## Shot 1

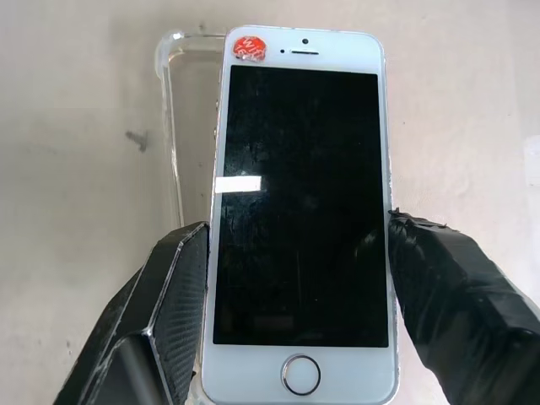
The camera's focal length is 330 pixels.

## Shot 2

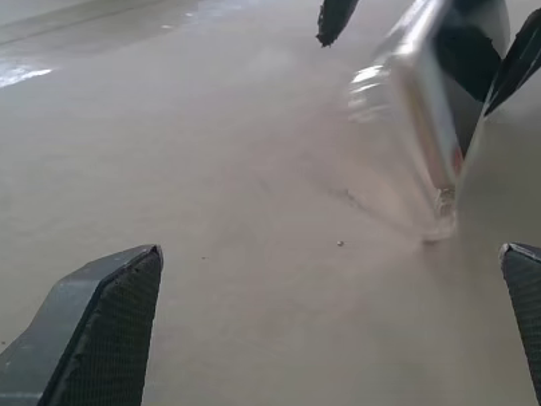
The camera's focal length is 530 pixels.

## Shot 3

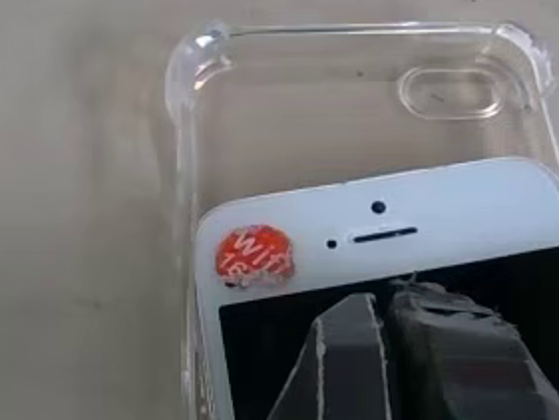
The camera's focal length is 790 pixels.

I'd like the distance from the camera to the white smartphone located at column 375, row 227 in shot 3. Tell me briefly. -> It's about 4.5 inches away.
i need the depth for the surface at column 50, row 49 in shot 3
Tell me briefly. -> The camera is 5.2 inches from the surface at column 50, row 49 in shot 3.
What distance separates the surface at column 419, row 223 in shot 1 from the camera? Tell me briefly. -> It's roughly 3.4 inches from the lens.
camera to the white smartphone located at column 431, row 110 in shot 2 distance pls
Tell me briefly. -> About 6.4 inches.
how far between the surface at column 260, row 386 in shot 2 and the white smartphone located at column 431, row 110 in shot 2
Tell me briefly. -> About 3.8 inches, straight-line.
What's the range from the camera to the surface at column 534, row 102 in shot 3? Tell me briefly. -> Close to 5.1 inches.
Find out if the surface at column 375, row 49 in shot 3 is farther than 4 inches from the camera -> yes
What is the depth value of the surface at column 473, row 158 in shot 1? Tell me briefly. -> Roughly 5.7 inches from the viewpoint.
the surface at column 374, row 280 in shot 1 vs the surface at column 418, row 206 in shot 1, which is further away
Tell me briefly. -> The more distant is the surface at column 418, row 206 in shot 1.
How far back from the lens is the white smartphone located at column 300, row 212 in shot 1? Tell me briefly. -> 3.9 inches, roughly.
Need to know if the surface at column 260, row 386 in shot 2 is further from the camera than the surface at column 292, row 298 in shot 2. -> no
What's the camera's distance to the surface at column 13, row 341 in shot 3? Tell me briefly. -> 4.4 inches, roughly.
